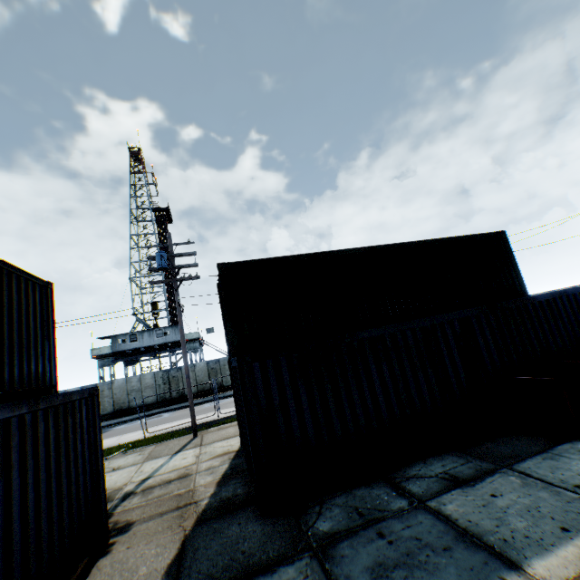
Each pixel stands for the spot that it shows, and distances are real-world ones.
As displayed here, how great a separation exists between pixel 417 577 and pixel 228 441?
8.83 meters

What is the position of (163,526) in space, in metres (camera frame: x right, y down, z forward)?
(-2.56, 4.80, 5.88)

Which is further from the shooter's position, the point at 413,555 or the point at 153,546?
the point at 153,546

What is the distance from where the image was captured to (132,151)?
42.2m

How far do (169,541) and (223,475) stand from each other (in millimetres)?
2646

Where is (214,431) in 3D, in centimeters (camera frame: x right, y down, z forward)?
(-345, 646, 1320)

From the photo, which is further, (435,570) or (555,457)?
(555,457)

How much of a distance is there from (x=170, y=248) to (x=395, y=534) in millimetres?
14058

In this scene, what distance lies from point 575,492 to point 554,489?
25 cm

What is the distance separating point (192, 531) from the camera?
549 cm

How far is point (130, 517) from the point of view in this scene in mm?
6570

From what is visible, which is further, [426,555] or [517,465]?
[517,465]

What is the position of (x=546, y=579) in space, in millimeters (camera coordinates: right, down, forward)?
(2779, 3132, 3137)

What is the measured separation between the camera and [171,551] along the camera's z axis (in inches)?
197

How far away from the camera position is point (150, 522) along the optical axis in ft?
20.2

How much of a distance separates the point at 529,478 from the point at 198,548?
5776 millimetres

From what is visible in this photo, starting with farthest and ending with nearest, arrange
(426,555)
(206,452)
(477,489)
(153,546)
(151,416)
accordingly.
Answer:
(151,416)
(206,452)
(153,546)
(477,489)
(426,555)

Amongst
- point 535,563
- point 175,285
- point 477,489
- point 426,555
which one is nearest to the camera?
point 535,563

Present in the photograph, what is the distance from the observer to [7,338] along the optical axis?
600cm

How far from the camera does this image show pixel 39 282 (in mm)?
7449

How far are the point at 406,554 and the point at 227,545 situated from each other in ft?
9.44

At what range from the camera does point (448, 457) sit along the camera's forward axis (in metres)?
6.29

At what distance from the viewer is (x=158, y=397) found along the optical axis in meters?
27.6
